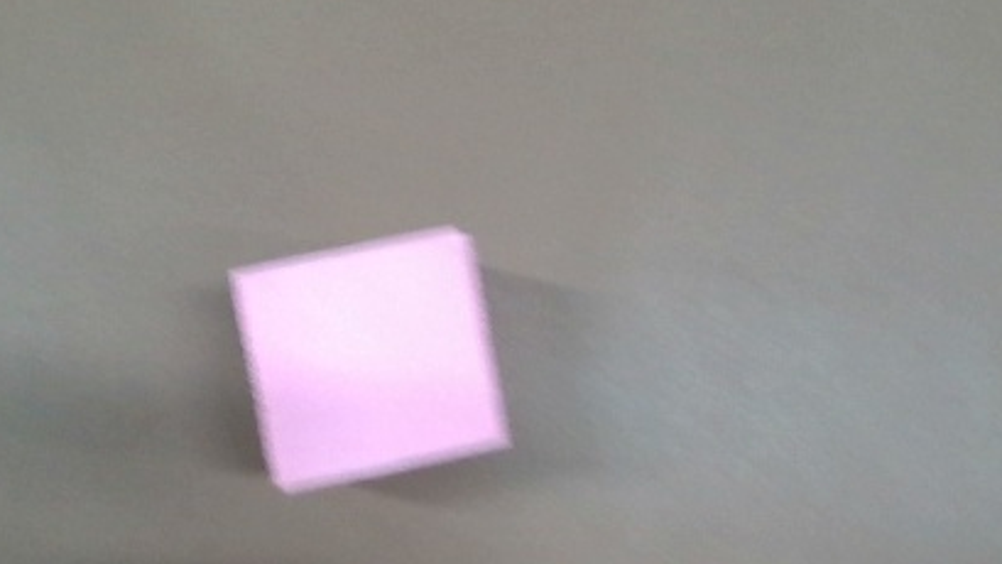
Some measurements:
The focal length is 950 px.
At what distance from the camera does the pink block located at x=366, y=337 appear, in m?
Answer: about 0.249 metres
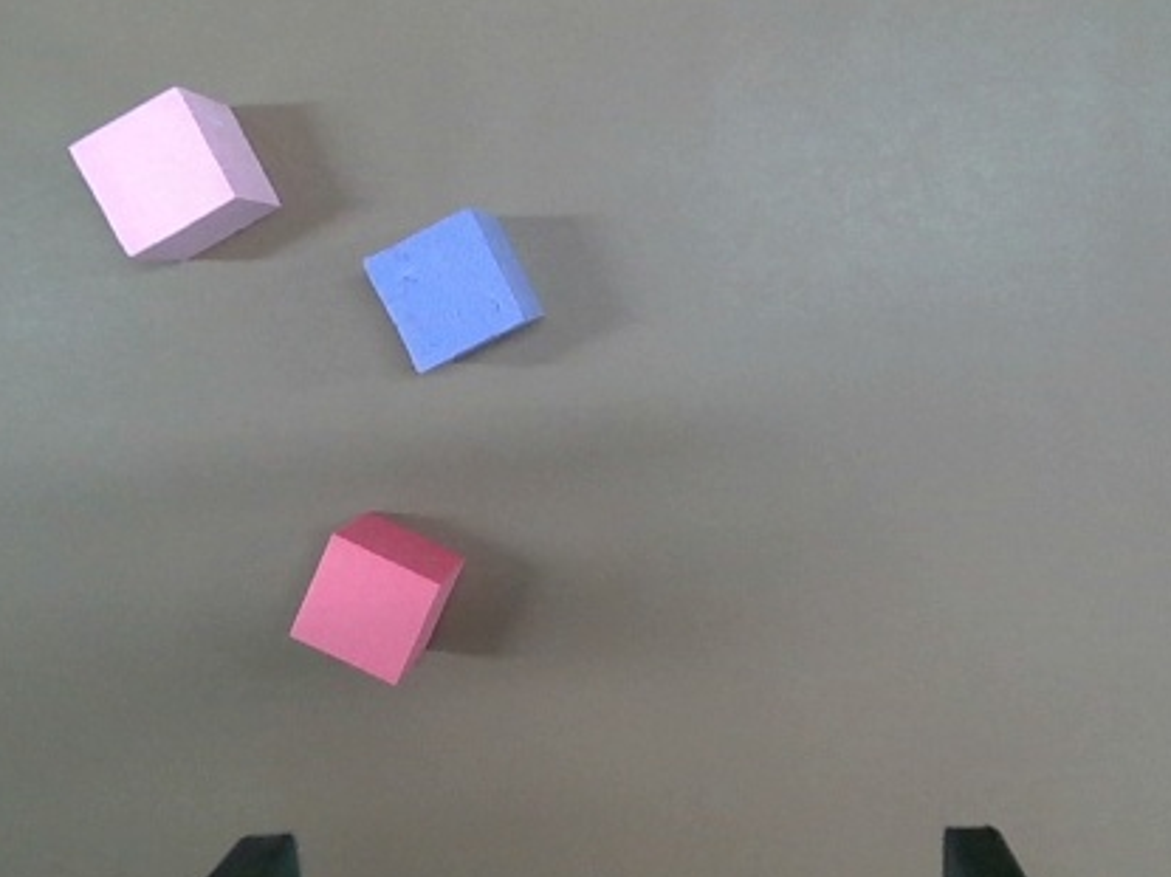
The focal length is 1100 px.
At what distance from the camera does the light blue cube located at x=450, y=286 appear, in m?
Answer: about 0.518 metres
